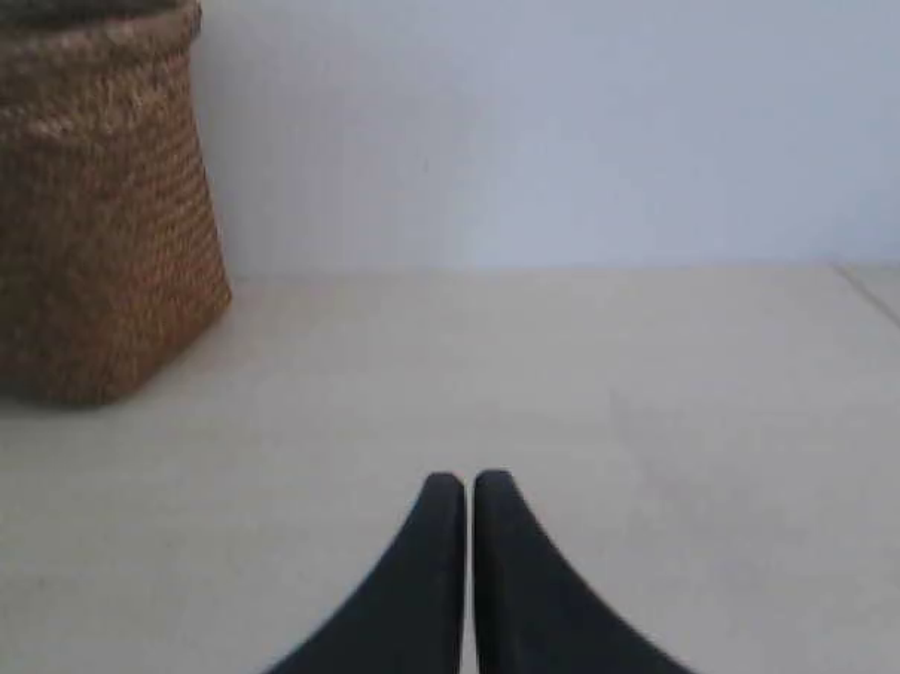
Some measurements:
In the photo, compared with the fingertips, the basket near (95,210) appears higher.
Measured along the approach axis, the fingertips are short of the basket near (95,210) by 35.7 cm.
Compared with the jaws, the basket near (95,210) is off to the left.
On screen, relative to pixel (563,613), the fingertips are higher.
